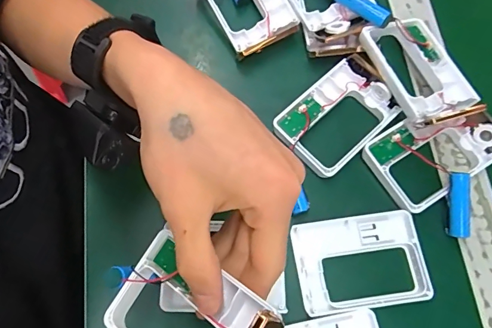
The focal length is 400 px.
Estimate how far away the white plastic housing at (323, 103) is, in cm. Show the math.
Edges: (299, 159), (381, 81)
Physical size ≈ 9.7 cm
Size in the image = √((381 - 299)² + (159 - 81)²) = 113 px
Distance = focal length × physical size / size in the image = 400 × 9.7 / 113 = 34.3 cm
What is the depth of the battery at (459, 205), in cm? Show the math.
Edges: (459, 172), (459, 238)
Physical size ≈ 5.2 cm
Size in the image = 238 - 172 = 66 px
Distance = focal length × physical size / size in the image = 400 × 5.2 / 66 = 31.5 cm
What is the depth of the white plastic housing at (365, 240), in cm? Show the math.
Edges: (297, 274), (423, 256)
Physical size ≈ 9.9 cm
Size in the image = √((423 - 297)² + (274 - 256)²) = 127 px
Distance = focal length × physical size / size in the image = 400 × 9.9 / 127 = 31.2 cm
